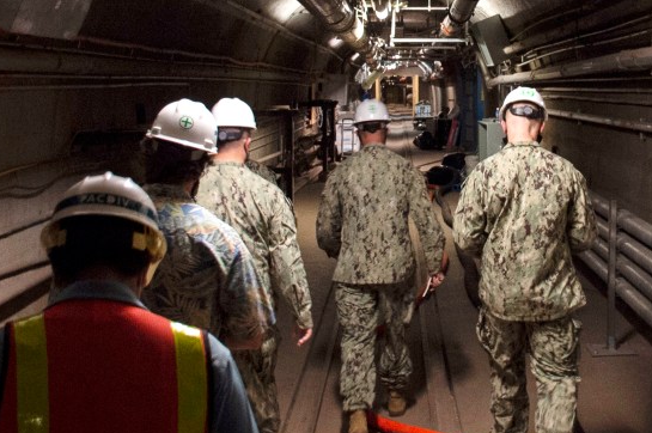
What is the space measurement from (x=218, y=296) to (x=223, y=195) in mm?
686

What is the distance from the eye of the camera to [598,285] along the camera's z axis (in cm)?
624

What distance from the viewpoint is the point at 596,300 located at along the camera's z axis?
591 cm

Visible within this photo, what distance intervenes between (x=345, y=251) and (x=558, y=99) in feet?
18.2

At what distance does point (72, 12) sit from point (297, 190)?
907 centimetres

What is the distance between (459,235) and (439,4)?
1288 centimetres

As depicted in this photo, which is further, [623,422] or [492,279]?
[623,422]

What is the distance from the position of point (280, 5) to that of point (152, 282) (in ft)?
24.5

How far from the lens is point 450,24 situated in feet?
33.3

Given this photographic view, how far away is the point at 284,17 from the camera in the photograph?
9.91m

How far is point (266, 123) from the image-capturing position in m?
11.3

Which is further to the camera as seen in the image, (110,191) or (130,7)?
(130,7)

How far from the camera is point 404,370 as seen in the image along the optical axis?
4090 millimetres

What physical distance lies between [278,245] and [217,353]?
1.92 metres

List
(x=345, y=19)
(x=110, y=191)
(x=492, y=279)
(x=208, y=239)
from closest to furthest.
(x=110, y=191) < (x=208, y=239) < (x=492, y=279) < (x=345, y=19)

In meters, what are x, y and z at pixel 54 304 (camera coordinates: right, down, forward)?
(-0.50, 0.16, 1.25)

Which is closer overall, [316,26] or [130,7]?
[130,7]

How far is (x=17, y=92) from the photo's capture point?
12.8 feet

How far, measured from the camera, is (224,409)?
128cm

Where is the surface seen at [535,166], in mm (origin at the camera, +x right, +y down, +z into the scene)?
(989, -235, 3072)

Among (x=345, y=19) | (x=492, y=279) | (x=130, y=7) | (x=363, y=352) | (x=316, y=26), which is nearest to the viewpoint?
(x=492, y=279)

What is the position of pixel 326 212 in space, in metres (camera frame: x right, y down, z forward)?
(0.00, -0.03, 3.96)

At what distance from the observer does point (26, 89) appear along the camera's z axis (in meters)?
4.00
